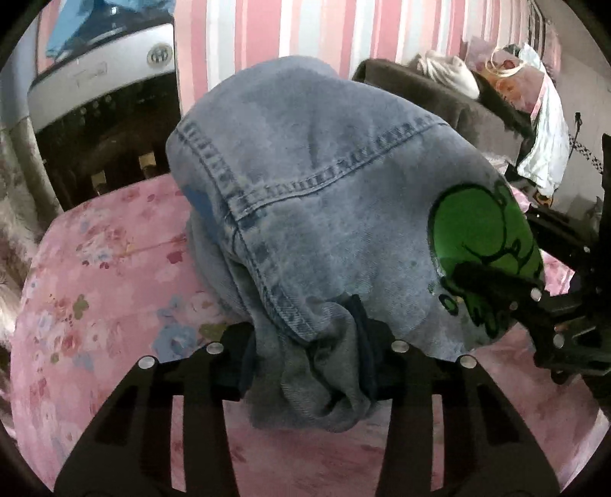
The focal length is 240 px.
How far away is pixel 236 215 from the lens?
0.316 feet

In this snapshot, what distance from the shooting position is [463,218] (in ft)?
0.362

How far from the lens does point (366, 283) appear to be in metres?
0.111

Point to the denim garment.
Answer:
(325, 214)

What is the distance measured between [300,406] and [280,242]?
2.85 inches

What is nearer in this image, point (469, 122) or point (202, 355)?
point (202, 355)

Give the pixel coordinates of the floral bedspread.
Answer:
(96, 268)

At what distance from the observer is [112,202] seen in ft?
0.905

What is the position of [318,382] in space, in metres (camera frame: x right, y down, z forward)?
(0.006, 0.060, 0.090)

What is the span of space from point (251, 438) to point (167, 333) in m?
0.104

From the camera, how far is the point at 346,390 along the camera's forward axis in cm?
8.1

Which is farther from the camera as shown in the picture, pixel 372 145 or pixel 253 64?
pixel 253 64

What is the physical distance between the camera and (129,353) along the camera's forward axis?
0.452ft

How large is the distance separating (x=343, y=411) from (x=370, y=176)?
112mm

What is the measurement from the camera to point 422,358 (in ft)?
0.219

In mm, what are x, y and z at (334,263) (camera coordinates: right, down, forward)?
(13, 8, 106)

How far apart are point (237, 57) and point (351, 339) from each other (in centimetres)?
81.4

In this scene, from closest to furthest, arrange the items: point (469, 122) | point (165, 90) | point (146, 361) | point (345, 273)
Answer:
point (146, 361)
point (345, 273)
point (165, 90)
point (469, 122)

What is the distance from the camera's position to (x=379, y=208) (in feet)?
0.378
